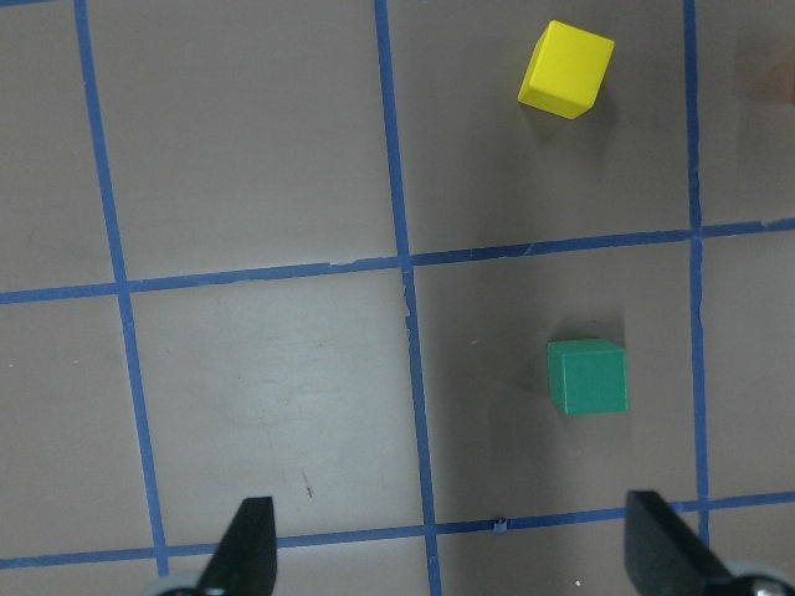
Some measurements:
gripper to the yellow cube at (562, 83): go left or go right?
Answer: Right.
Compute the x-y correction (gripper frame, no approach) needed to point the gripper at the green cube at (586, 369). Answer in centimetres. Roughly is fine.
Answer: 13 cm to the right; 3 cm down.
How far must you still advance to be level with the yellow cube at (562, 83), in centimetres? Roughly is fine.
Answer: 28 cm.
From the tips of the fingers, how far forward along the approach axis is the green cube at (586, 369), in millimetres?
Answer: 279 mm.
